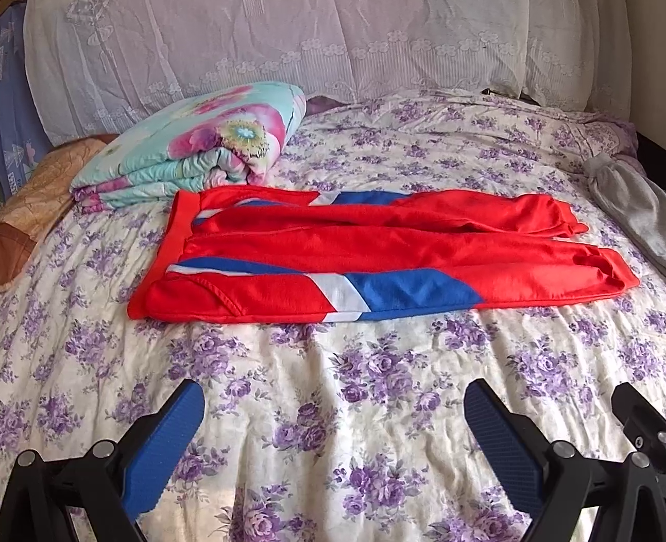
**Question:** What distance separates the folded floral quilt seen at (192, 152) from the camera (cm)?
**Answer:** 45.6

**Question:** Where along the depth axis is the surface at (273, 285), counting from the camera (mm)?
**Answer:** 282

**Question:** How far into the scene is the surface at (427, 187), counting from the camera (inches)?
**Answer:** 19.6

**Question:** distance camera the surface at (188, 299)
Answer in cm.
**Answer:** 27.6

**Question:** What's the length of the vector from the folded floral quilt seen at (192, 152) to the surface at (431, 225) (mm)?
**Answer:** 383

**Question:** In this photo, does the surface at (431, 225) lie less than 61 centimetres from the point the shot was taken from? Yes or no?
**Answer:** Yes

